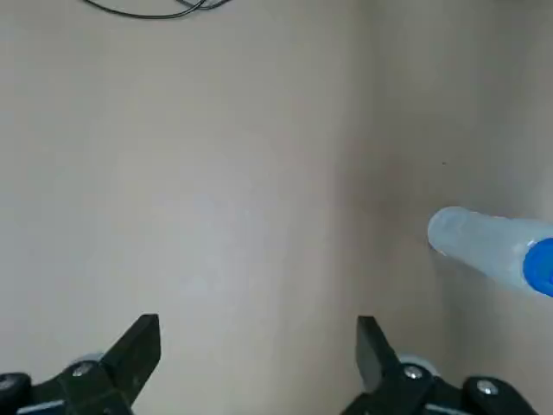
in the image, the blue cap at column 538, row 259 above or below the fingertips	above
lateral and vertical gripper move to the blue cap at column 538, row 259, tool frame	28.0 cm to the right; 2.4 cm down
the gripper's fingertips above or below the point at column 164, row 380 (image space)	above
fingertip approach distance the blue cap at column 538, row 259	19.7 cm
